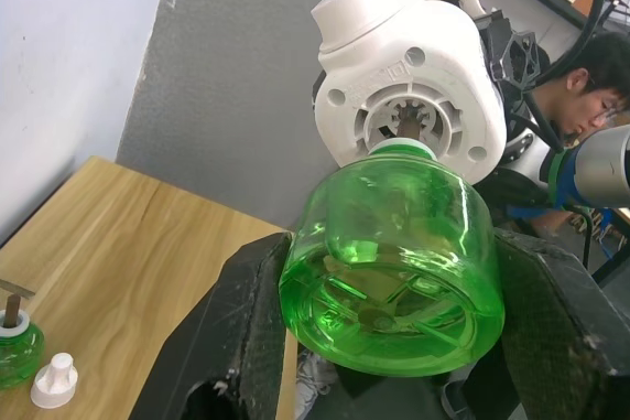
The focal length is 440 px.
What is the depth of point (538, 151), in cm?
35.0
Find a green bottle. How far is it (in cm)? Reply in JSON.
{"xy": [390, 291], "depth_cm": 8.4}
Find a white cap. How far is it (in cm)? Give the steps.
Location: (55, 381)
Opposite edges: (42, 369), (71, 398)
Span in the image = √((71 - 42)² + (398 - 369)²) = 41 px
Physical span ≈ 2.9 cm
Depth = focal length · physical span / span in the image = 440 · 2.9 / 41 = 31.1 cm
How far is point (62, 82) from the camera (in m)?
0.420
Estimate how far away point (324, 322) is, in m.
0.093
